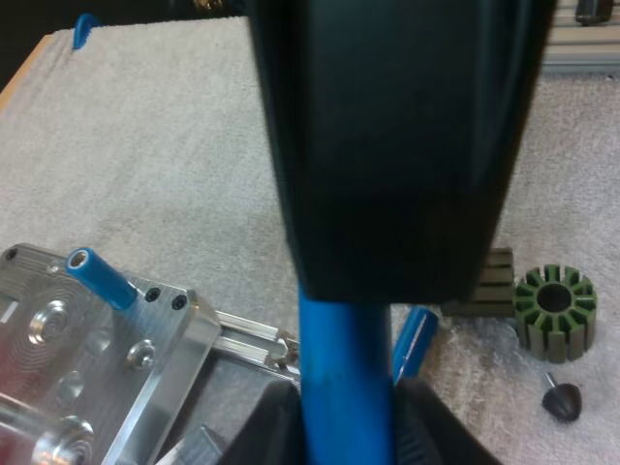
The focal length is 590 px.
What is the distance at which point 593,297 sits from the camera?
0.301 meters

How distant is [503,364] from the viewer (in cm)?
33.6

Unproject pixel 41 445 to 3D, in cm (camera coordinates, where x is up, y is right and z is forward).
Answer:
(-11.5, -16.1, 34.0)

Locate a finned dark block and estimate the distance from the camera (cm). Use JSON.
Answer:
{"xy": [489, 285], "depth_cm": 33.9}

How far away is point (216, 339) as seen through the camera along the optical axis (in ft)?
1.249

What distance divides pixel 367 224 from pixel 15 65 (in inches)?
34.88

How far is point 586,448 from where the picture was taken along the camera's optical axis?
0.300m

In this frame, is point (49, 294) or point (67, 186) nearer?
point (49, 294)

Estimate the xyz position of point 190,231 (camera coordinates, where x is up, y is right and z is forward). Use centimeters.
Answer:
(1.0, -10.6, 47.4)

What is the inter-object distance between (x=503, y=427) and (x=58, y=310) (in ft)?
0.938

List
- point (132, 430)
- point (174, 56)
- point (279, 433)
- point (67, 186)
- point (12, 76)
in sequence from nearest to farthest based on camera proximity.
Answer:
point (279, 433) → point (132, 430) → point (67, 186) → point (174, 56) → point (12, 76)

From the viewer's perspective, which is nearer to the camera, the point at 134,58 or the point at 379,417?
the point at 379,417

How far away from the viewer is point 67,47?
70.1 cm

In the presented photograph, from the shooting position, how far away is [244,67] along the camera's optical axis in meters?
0.568

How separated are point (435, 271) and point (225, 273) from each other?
386 mm

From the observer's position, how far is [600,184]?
377 millimetres

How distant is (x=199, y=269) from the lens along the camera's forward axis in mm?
449

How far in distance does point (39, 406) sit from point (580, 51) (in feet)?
1.408
